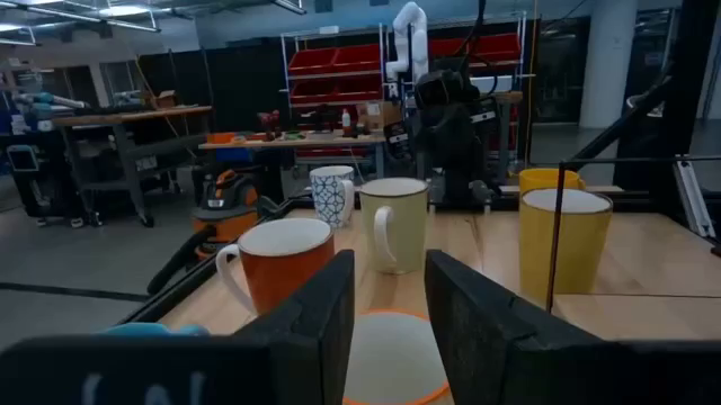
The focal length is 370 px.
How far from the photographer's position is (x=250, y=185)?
249.9 centimetres

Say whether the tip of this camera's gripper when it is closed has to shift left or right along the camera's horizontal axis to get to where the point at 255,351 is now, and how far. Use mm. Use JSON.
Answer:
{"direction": "left", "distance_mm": 20}

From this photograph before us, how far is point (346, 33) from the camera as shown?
156.76 inches

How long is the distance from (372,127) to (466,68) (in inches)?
105.03

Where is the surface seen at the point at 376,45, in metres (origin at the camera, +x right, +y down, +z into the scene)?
(0.137, -1.614, 3.652)

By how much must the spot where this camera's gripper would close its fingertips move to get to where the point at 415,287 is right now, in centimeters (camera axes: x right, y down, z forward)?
(5.7, 8.7, 36.4)

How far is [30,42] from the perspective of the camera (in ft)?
15.158

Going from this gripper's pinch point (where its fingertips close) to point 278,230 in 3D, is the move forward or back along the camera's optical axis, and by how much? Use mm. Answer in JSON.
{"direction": "forward", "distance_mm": 267}

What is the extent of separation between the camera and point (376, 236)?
18.39 inches

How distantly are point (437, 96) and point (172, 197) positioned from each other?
4.422 meters

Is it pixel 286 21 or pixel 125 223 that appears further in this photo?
pixel 286 21

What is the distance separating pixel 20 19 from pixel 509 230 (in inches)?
254.20

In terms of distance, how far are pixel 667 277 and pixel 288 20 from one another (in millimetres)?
5008

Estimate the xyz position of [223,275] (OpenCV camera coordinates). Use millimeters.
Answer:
(-146, 72, 380)

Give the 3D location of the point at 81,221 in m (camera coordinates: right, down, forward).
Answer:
(-2.750, 0.146, 3.527)

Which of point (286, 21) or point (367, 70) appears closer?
point (367, 70)

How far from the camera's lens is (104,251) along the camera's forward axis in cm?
292.0

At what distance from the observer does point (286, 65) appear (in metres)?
4.033

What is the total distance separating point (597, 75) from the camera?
4.160m

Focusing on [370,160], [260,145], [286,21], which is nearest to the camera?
[260,145]

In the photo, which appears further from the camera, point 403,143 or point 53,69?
point 53,69

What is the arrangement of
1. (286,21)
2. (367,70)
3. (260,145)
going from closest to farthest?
(260,145), (367,70), (286,21)

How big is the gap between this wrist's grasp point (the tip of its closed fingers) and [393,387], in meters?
0.141

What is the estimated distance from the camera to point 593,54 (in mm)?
4138

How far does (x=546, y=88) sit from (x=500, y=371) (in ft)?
16.860

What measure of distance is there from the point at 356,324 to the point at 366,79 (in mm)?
3632

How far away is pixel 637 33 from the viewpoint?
12.453 ft
